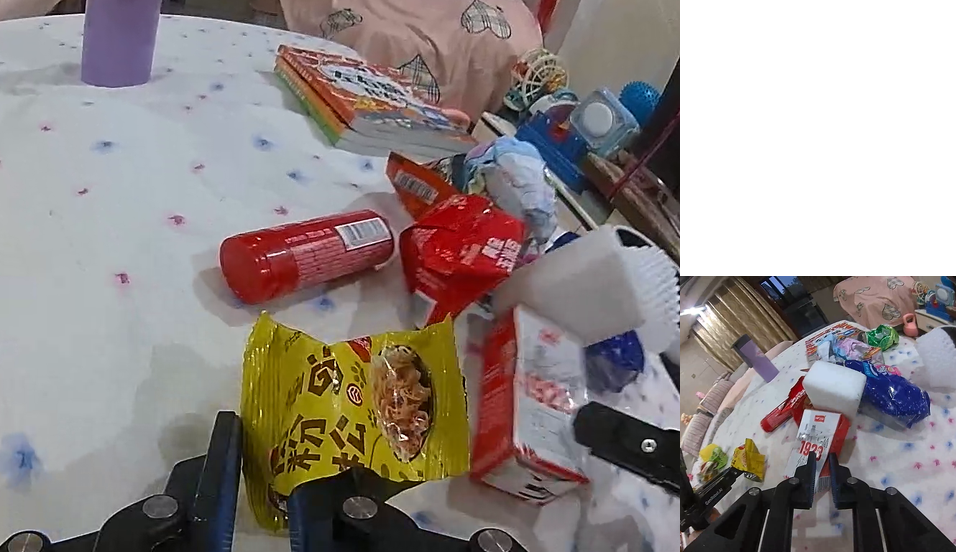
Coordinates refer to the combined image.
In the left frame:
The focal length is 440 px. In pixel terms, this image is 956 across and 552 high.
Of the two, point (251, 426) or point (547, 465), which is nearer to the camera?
point (251, 426)

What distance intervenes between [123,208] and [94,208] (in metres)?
0.015

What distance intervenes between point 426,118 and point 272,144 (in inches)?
6.91

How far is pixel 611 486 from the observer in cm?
19.1

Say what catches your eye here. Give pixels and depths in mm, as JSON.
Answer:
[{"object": "yellow snack wrapper", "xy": [350, 407], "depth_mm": 105}, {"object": "red wrapper", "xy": [464, 257], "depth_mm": 206}]

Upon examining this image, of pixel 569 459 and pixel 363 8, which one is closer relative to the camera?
pixel 569 459

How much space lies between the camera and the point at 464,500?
15.9cm

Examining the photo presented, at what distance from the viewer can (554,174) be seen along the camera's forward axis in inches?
48.35

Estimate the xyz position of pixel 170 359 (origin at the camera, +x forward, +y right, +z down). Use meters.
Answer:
(0.156, -0.063, 0.031)

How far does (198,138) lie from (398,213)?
0.143 m

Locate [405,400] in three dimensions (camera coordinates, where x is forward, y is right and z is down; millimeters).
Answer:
(112, 18, 32)

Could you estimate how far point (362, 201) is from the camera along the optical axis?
289mm

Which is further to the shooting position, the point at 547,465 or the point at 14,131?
the point at 14,131

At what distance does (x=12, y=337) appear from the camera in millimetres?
133

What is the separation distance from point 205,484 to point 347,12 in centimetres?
162.9

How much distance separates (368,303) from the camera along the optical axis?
0.723 ft

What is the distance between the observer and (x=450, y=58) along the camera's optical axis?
139.4 cm

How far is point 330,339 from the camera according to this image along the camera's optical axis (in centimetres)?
19.5
